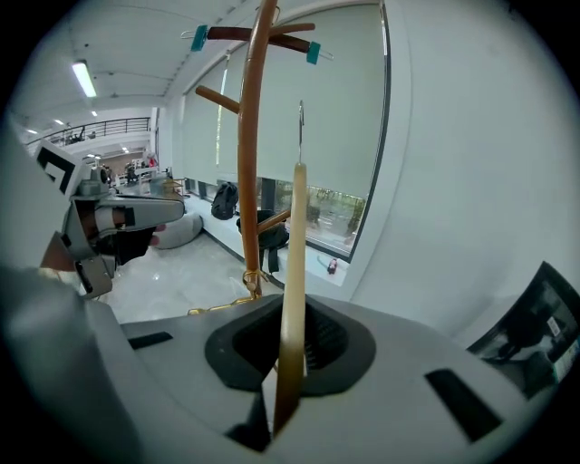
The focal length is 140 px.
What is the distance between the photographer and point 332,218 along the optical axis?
1.16 m

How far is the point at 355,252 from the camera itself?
0.71 m

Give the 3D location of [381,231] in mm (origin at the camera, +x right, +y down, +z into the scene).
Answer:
(430, 16, 603)

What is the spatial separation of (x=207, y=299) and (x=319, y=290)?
966 millimetres

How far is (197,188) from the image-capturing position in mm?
2386

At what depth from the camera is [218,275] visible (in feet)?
4.14

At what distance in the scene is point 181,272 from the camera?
3.932 feet

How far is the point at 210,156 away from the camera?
159.5 centimetres

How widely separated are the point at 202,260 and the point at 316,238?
1.32 m

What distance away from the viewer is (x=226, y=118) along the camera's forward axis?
4.018ft

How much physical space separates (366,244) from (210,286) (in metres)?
1.35

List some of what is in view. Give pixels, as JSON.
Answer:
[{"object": "hanger", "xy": [294, 264]}]

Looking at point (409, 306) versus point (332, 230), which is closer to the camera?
point (409, 306)

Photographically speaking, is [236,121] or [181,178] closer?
[236,121]

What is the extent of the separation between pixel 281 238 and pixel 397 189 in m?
0.81

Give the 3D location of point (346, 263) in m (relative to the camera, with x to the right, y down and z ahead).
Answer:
(0.414, 0.274, 1.007)

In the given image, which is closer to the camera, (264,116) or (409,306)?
(409,306)

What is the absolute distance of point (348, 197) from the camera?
39.98 inches
